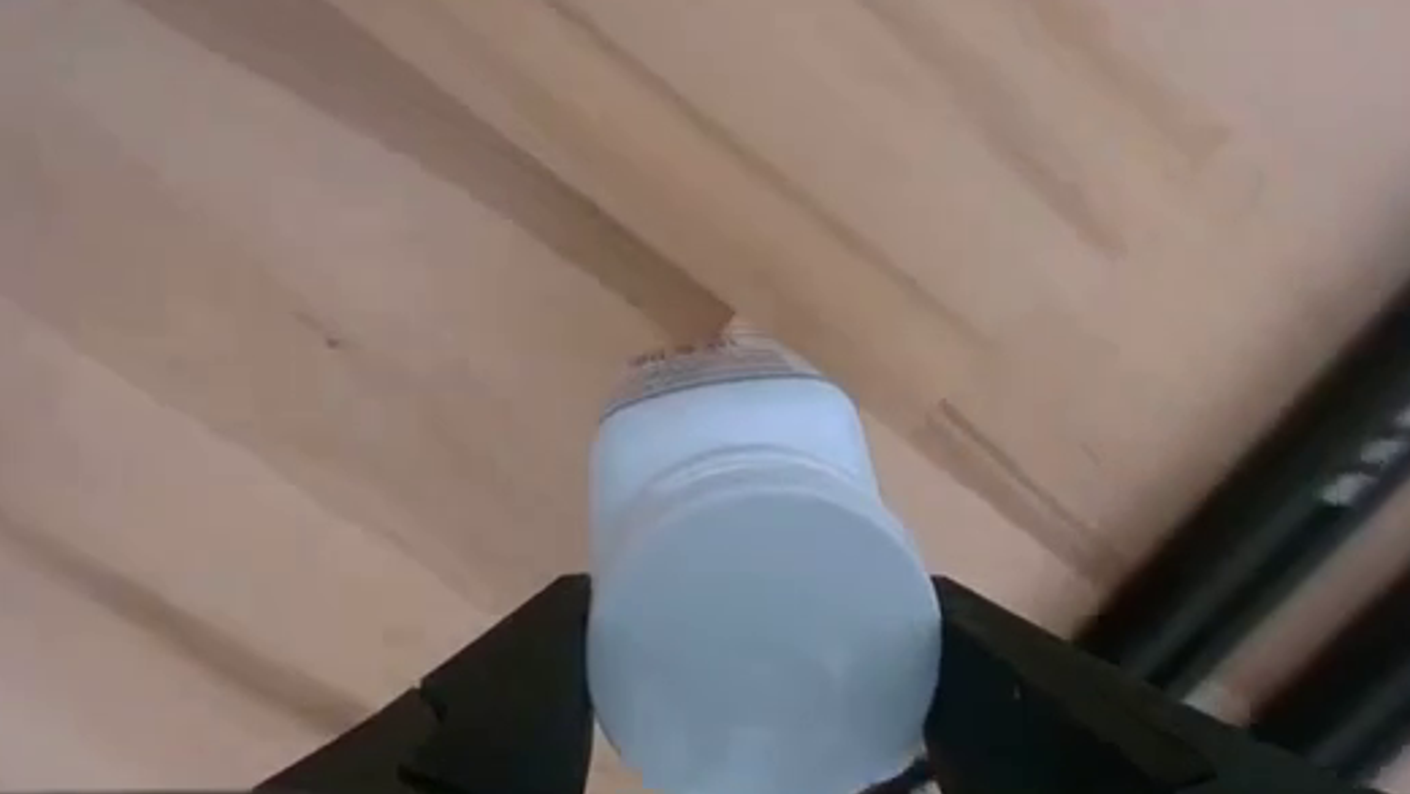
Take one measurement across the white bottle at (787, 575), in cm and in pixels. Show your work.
True size ≈ 3.4 cm
Edge pixels: (595, 575), (925, 575)
Size in the image = 925 - 595 = 330 px
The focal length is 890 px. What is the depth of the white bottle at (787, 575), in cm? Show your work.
Depth = focal length · true size / size in the image = 890 · 3.4 / 330 = 9.2 cm
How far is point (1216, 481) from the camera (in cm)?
21.0
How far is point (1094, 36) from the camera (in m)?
0.181
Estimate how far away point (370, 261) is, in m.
0.189
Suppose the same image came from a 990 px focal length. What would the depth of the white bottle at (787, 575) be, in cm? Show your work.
Depth = focal length · true size / size in the image = 990 · 3.4 / 330 = 10.2 cm
